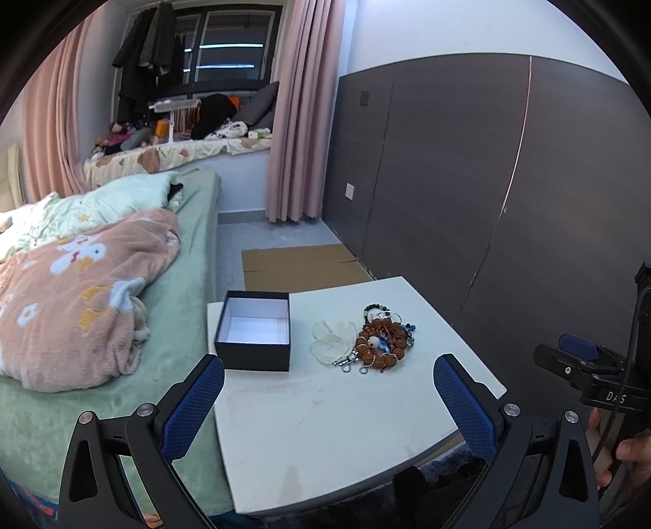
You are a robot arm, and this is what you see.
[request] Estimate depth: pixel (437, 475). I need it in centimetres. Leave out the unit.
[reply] 53.9
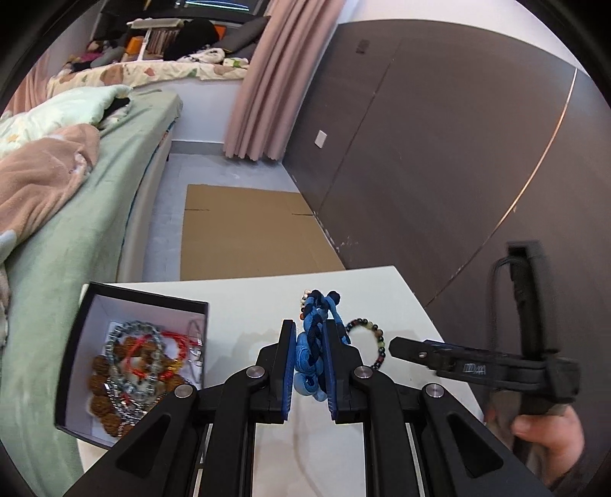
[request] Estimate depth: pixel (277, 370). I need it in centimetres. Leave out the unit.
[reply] 7.7
